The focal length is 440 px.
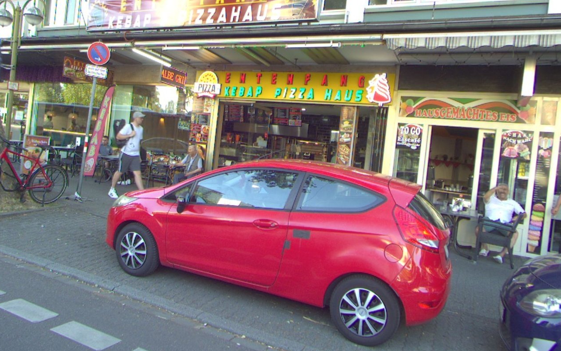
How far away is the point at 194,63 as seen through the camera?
36.9ft

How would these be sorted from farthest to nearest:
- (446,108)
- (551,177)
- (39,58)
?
(39,58)
(446,108)
(551,177)

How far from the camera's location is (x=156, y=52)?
34.0ft

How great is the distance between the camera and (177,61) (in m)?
10.5

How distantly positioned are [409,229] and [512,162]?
5775 mm

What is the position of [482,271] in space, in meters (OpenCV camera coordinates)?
(3.02, 1.39, 7.13)

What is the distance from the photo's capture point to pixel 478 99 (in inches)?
350

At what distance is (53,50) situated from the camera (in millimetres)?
10714

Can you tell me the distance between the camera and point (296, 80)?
10.2 m

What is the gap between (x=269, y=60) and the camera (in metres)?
10.1

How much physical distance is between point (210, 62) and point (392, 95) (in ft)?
14.8

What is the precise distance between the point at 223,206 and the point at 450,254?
222cm

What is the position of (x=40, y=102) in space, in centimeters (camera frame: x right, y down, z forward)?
(-821, -240, 1402)

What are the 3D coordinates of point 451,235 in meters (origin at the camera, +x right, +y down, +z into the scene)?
(1.54, 0.52, 4.26)

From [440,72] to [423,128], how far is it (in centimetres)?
111

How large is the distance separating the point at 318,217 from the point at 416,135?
5845 mm

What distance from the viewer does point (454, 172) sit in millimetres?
13970

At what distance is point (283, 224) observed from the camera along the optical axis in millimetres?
4133

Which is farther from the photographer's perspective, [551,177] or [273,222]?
[551,177]

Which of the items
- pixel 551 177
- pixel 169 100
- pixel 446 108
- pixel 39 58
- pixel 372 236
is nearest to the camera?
pixel 372 236

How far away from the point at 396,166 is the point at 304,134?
20.9 feet

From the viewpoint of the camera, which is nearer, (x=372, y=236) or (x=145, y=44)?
(x=372, y=236)

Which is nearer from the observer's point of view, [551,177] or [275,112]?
[551,177]
